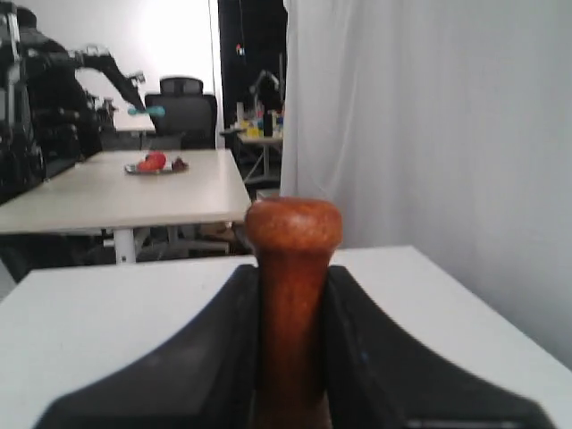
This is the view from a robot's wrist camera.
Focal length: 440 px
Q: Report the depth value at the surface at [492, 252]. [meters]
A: 0.736 m
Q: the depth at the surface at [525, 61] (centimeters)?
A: 63.2 cm
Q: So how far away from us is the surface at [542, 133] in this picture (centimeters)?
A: 61.0 cm
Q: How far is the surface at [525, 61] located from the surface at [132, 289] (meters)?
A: 0.693 m
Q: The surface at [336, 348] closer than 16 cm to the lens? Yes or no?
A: yes
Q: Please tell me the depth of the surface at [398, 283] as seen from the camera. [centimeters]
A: 75.1 cm
